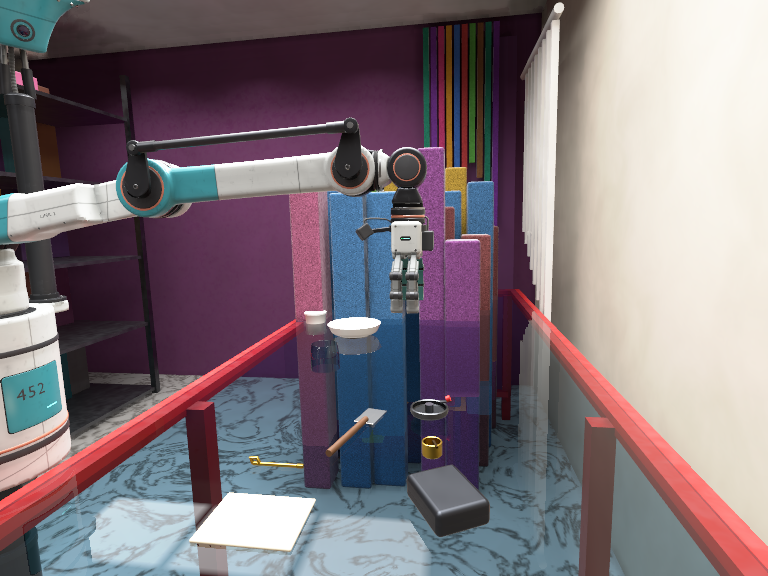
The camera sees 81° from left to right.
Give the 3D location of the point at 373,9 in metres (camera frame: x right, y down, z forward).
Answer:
(-0.079, -2.108, 3.384)

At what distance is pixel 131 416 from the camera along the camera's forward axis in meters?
3.498

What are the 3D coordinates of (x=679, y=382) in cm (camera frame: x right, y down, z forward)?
(91.1, 29.1, 137.9)

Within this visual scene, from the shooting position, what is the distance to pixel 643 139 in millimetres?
1636

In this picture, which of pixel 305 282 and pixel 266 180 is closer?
pixel 266 180

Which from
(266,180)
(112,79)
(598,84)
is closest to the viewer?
(266,180)

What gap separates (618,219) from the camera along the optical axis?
1.886m

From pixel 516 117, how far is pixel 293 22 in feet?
6.380

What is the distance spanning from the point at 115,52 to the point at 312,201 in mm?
3269

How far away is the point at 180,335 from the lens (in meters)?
4.395

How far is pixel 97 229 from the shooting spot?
4365 millimetres

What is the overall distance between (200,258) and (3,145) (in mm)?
1623

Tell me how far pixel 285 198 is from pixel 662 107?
10.279 ft

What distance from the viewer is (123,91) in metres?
3.621

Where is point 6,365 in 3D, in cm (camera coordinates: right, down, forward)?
(-74.3, 15.3, 88.0)

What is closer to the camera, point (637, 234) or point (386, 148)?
point (637, 234)

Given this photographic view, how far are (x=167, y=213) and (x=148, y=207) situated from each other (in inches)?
1.57

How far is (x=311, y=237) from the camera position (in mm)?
2267

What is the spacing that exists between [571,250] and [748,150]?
160.8cm

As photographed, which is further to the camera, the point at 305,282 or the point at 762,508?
the point at 305,282

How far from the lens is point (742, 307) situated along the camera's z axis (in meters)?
1.077

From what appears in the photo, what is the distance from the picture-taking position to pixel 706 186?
1.229 metres

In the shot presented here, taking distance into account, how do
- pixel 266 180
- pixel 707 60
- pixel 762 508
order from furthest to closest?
pixel 707 60, pixel 762 508, pixel 266 180
